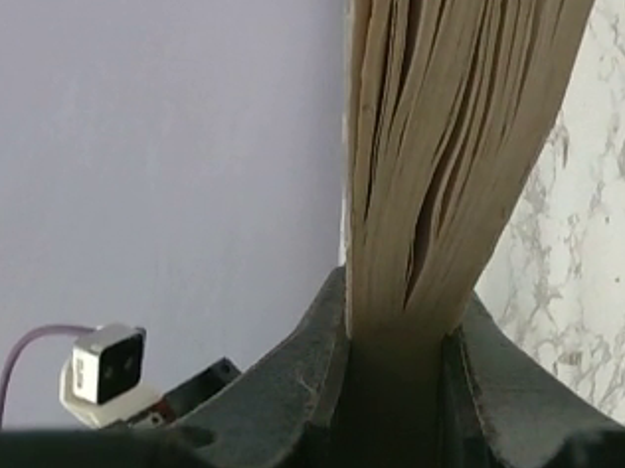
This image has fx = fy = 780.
How much deeper does the spot at x=141, y=251 sit in the image than the spot at x=434, y=364? In m, please. Number only.

0.822

How much deeper does the spot at x=499, y=261 sit in the image than the spot at x=533, y=372? In m, please. Number only.

0.489

How much deeper does the spot at x=612, y=214 sit in the image than the spot at x=432, y=411? In m, please. Number only.

0.344

camera to the spot at x=40, y=403 distance pls
In m, please. Number only.

0.920

How far off is the spot at x=612, y=214 from the spot at x=434, y=364? In m, please. Number only.

0.386

